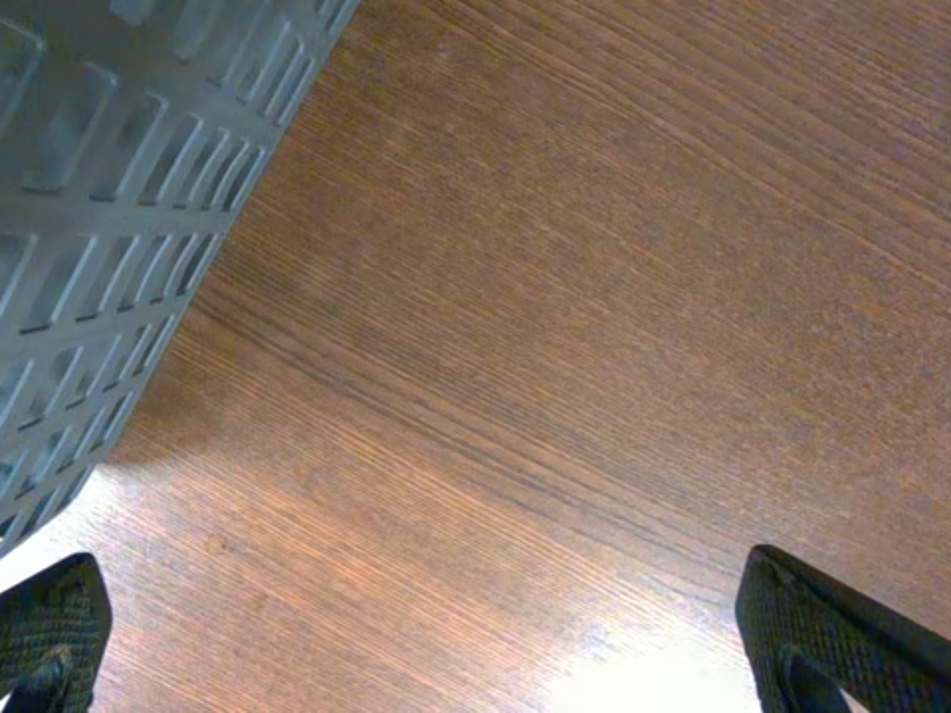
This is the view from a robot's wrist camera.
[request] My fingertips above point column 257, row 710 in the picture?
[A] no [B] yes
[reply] B
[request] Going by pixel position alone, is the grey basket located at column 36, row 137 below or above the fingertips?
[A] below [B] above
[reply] B
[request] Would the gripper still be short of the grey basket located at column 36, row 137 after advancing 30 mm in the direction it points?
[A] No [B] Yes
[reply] B
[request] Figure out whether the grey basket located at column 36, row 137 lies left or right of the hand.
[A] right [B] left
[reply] B
